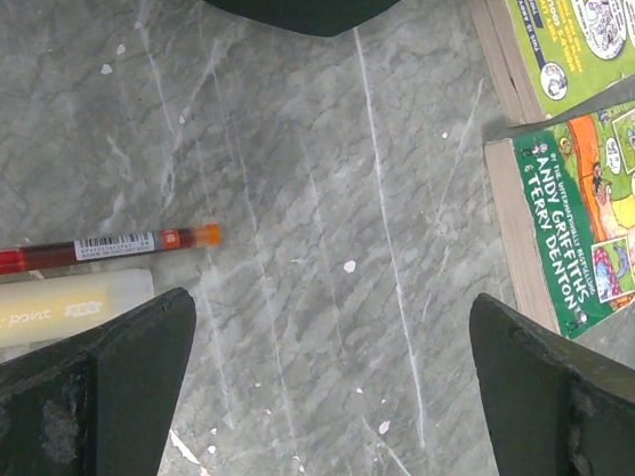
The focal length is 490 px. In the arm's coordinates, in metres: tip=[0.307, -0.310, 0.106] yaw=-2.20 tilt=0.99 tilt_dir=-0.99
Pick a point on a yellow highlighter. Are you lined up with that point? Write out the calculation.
Yellow highlighter: pixel (5, 314)
Where the gripper would land if lowered vertically: (240, 278)
Offset right in the picture: about -0.092 m
Offset up in the picture: about -0.011 m
Picture right, in the arm's axes = (cos(yaw), sin(yaw)) = (cos(-2.20), sin(-2.20)) = (-0.589, -0.808)
Picture up, in the arm's axes = (-sin(yaw), cos(yaw)) = (0.808, -0.589)
Move = offset right * picture right + offset up * picture up = -0.092 * (-0.589, -0.808) + (-0.011) * (0.808, -0.589) = (0.045, 0.081) m
Target = tip + move = (0.307, -0.310) + (0.045, 0.081) = (0.352, -0.229) m
Length of the move = sqrt(0.045^2 + 0.081^2) = 0.093 m
Lined up (within 0.02 m)? 0.093 >= 0.02, so no
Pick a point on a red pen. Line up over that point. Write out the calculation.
Red pen: pixel (62, 250)
Where the gripper would land if lowered vertically: (240, 278)
Offset right in the picture: about -0.075 m
Offset up in the picture: about 0.012 m
Picture right, in the arm's axes = (cos(yaw), sin(yaw)) = (cos(-2.20), sin(-2.20)) = (-0.589, -0.808)
Picture up, in the arm's axes = (-sin(yaw), cos(yaw)) = (0.808, -0.589)
Move = offset right * picture right + offset up * picture up = -0.075 * (-0.589, -0.808) + 0.012 * (0.808, -0.589) = (0.054, 0.054) m
Target = tip + move = (0.307, -0.310) + (0.054, 0.054) = (0.361, -0.256) m
Length of the move = sqrt(0.054^2 + 0.054^2) = 0.076 m
Lined up already (within 0.02 m)? 0.076 >= 0.02, so no
